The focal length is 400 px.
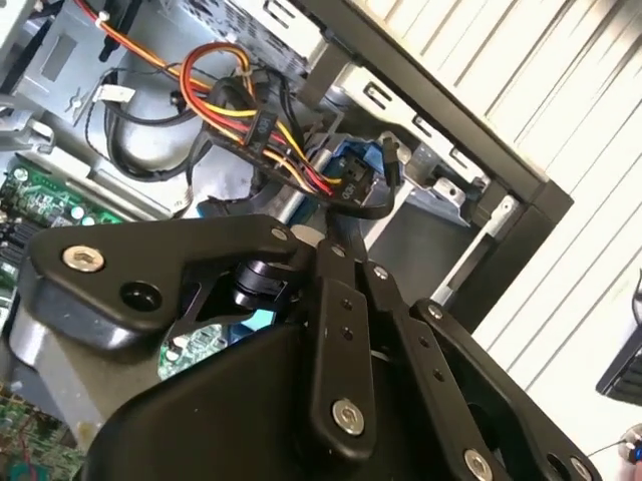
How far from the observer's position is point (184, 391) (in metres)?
0.062

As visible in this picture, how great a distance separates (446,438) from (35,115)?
1.033 ft

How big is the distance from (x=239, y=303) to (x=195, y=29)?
0.252 meters

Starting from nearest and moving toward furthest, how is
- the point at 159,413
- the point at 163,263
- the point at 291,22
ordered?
1. the point at 159,413
2. the point at 163,263
3. the point at 291,22

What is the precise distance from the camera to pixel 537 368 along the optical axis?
0.440 metres

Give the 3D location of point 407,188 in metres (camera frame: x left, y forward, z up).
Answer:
(-0.041, 0.186, 0.024)

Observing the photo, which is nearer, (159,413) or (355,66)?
(159,413)

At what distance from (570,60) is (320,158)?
302 millimetres

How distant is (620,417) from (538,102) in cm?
55.4

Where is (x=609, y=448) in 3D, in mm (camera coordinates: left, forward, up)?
(-463, 629, -334)

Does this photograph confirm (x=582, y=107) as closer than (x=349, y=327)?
No

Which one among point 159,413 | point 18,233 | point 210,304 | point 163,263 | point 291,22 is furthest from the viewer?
point 18,233

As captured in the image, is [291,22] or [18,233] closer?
[291,22]

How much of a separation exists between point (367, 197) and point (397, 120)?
0.038 meters

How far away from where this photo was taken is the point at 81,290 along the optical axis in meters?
0.064

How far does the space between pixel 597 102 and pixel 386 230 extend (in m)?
0.243

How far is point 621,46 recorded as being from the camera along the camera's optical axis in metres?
0.354

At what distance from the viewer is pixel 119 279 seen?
0.230 ft

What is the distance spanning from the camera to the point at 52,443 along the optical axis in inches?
13.05

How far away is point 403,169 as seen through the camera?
181mm

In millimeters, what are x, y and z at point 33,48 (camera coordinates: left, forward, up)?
(165, 226, 110)

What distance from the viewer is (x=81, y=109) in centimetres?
23.0

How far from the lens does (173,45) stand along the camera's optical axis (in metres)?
0.283
